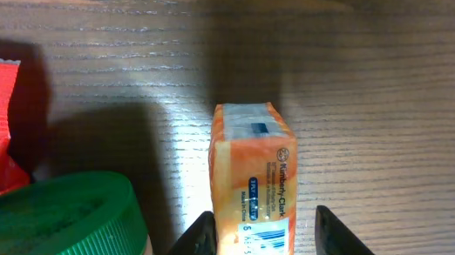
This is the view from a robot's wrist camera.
From the wrist camera's point of view, how high or low is the red snack bag @ (4, 177) relative to the gripper's aim? No need to be exact.
Up: 8mm.
I need the approach-axis distance from the fingertips to the red snack bag @ (4, 177).
a) 20mm
b) 34mm
a
Compute the left/right, up/down and forward/back components of the move to the orange tissue pack @ (253, 148), in the hand frame.
a) left: 1mm; down: 34mm; back: 2mm
b) left: 1mm; up: 34mm; back: 2mm
b
Sideways move to line up with the green-lidded jar @ (66, 239), please.
a) left: 58mm
b) right: 58mm
a
Quick one: lateral offset from the jaws to the red snack bag @ (4, 177)?
a) left: 100mm
b) right: 100mm
a
